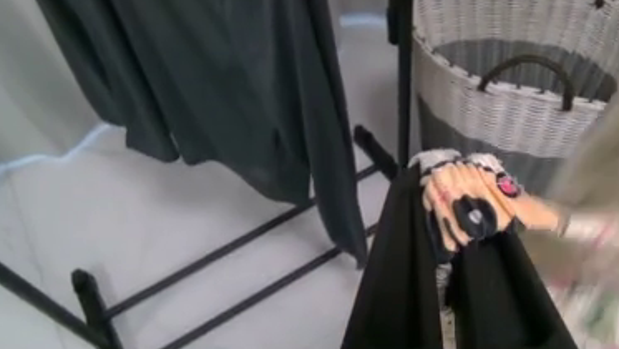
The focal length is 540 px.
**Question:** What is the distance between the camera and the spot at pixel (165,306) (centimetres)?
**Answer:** 116.2

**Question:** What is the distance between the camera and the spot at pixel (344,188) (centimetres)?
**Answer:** 76.0

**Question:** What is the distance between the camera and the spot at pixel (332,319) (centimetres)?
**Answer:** 109.8

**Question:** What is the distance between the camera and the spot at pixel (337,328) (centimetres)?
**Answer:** 108.1

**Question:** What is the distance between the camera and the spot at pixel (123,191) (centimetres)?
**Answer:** 135.8

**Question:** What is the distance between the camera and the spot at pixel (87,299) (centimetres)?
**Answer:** 116.7

